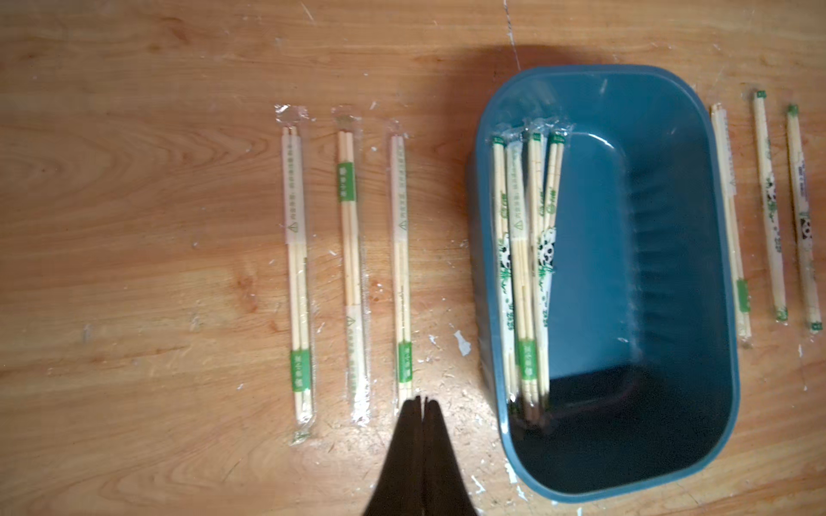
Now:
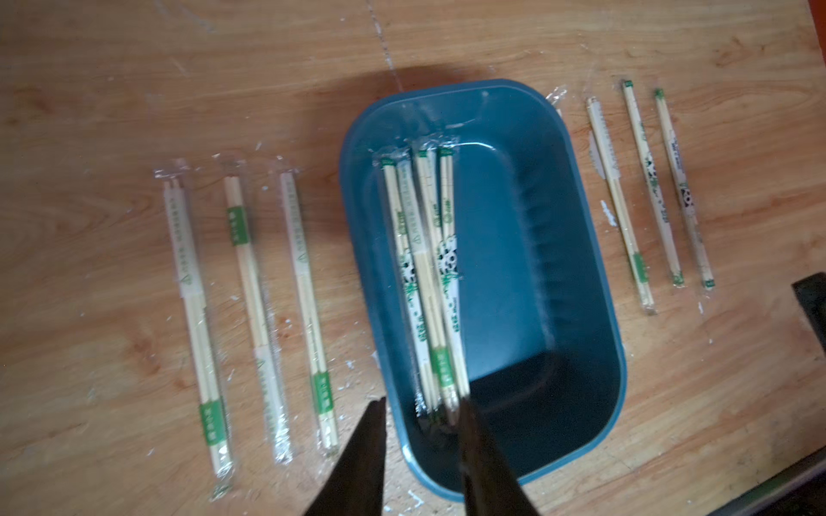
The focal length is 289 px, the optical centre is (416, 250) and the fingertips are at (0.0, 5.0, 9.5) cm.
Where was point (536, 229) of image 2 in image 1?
[641, 235]
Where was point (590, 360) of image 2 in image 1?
[686, 384]
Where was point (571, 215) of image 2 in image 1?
[697, 226]
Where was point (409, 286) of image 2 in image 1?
[504, 271]
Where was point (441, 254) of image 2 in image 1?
[541, 245]
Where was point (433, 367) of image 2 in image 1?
[517, 358]
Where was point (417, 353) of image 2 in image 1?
[503, 341]
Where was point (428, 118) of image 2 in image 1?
[543, 100]
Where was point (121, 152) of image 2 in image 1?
[247, 92]
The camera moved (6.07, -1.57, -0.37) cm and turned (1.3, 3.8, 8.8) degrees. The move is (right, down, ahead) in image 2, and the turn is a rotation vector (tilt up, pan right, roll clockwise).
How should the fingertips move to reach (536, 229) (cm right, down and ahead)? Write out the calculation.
In image 1: (641, 235)
Lens distortion: small
With the camera's turn undone = (641, 235) rotated by (-1.3, -3.8, -8.8) degrees = (607, 211)
Parallax in x = 607 - 536 = 71 px
Pixels from centre = 607 - 416 = 191 px
Depth = (focal length × move right - pixels from centre × move ahead) / parallax = (289 × 6.07 - 191 × (-0.37)) / 71 = (1754.23 - (-70.67)) / 71 = 1824.9 / 71 = 25.7 cm
Right of the camera ≈ 10.6 cm
Down from the camera ≈ -1.7 cm
Offset = (right, down, depth) - fingertips = (10.6, -1.7, 25.7) - (0.0, 5.0, 9.5) = (10.6, -6.7, 16.2) cm
Is that point where the fingertips would close? no
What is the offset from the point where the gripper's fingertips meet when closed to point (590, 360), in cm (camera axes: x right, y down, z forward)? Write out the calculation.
In image 1: (686, 384)
Lens distortion: small
With the camera's turn undone = (686, 384) rotated by (-1.3, -3.8, -8.8) degrees = (671, 344)
Parallax in x = 671 - 590 = 81 px
Pixels from centre = 671 - 416 = 255 px
Depth = (focal length × move right - pixels from centre × move ahead) / parallax = (289 × 6.07 - 255 × (-0.37)) / 81 = (1754.23 - (-94.35)) / 81 = 1848.58 / 81 = 22.8 cm
Right of the camera ≈ 13.7 cm
Down from the camera ≈ 8.1 cm
Offset = (right, down, depth) - fingertips = (13.7, 8.1, 22.8) - (0.0, 5.0, 9.5) = (13.7, 3.1, 13.3) cm
Is that point where the fingertips would close? no
